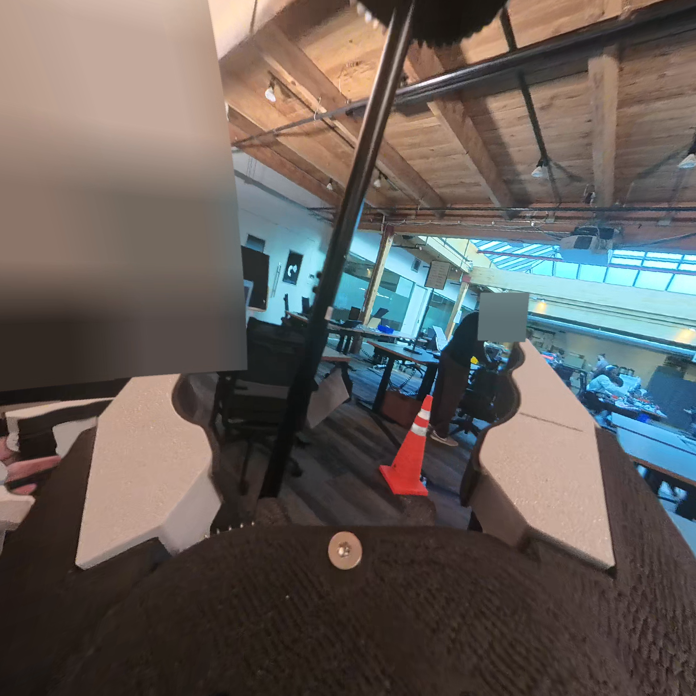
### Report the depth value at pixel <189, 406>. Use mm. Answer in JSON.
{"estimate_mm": 94}

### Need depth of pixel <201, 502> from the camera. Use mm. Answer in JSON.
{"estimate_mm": 65}

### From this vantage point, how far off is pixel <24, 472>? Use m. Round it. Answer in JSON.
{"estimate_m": 0.27}

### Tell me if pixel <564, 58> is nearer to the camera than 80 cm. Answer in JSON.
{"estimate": false}

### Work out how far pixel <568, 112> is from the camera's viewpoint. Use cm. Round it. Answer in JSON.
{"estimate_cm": 279}

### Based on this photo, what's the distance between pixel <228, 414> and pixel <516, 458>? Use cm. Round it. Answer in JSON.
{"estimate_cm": 173}

